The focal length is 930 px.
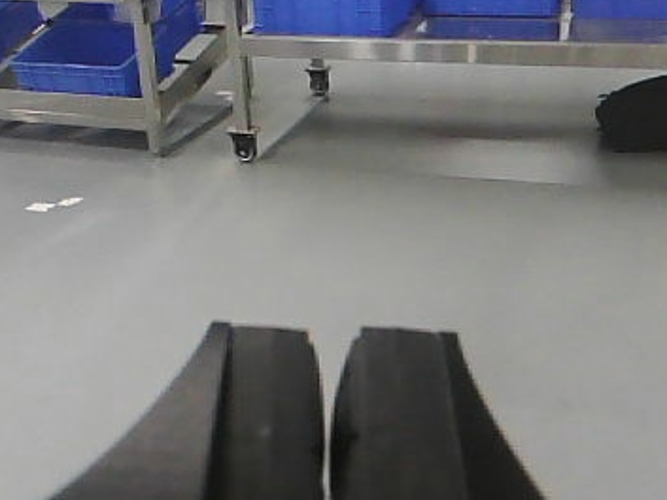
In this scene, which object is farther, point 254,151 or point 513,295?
point 254,151

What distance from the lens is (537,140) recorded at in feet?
9.183

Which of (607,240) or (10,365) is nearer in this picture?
(10,365)

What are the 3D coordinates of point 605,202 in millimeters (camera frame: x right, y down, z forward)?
(689, -122, 2388)

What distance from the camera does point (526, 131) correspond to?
113.71 inches

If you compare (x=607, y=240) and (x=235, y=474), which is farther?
(x=607, y=240)

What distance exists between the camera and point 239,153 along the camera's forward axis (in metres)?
2.748

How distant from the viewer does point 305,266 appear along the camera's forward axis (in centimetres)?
213.8

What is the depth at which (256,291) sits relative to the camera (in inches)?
80.49

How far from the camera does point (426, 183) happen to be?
2.549 m

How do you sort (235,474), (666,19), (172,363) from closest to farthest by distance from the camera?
(235,474) < (172,363) < (666,19)

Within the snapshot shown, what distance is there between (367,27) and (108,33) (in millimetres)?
962

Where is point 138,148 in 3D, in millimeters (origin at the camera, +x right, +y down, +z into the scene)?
(-603, -319, 2886)

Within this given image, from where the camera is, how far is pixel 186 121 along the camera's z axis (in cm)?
310.1

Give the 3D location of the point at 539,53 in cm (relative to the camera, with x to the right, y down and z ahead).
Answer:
(53.6, -51.0, 241.4)

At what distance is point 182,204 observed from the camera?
247.8cm

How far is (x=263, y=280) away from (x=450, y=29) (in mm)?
985

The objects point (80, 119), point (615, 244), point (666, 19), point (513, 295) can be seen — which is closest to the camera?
point (513, 295)

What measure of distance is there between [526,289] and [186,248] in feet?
2.642

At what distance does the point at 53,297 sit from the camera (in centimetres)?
206.0

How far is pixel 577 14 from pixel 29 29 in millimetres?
1905

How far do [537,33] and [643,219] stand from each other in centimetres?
60.1

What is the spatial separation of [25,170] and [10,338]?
97.6 centimetres
